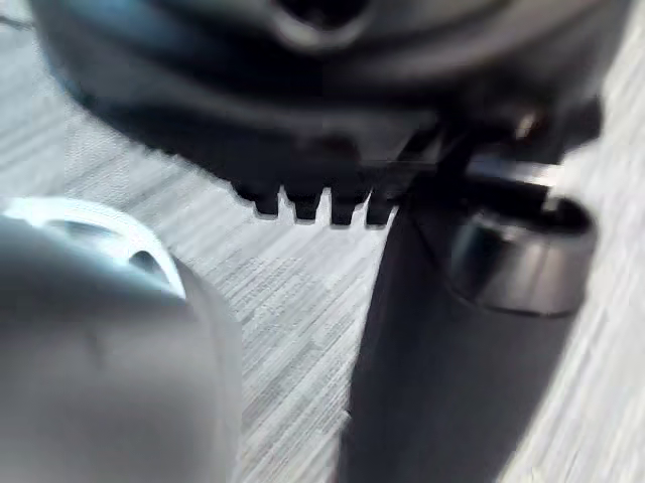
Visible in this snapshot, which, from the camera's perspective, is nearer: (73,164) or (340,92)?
(340,92)

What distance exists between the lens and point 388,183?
54mm

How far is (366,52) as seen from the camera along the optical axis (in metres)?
0.037

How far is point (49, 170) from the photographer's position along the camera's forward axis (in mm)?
429

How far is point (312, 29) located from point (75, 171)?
1.847 ft

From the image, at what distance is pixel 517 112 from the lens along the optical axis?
0.134ft

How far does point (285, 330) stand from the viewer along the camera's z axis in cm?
54.1

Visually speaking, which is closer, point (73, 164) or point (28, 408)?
point (28, 408)

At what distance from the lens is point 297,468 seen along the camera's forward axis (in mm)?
520

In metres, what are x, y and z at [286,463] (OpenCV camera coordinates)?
(-0.084, 0.354, 0.513)

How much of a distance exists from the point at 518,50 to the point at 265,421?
57.8cm

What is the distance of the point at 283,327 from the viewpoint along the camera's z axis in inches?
21.24

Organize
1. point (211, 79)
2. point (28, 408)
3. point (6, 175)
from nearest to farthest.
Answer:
point (211, 79), point (28, 408), point (6, 175)

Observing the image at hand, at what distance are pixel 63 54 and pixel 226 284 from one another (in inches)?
19.31

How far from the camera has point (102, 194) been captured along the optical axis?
452 millimetres

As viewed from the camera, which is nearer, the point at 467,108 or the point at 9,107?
the point at 467,108

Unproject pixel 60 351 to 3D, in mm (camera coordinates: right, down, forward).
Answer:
(-134, 46, 145)

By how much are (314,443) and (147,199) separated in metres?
0.504

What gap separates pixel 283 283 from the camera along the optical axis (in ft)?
1.802

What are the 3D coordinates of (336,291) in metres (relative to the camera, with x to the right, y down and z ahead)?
(0.001, 0.067, 0.590)

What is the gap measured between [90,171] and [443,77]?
57.2cm

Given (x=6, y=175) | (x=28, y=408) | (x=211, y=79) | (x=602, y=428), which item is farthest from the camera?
(x=602, y=428)

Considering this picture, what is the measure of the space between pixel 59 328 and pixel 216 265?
36.3 cm
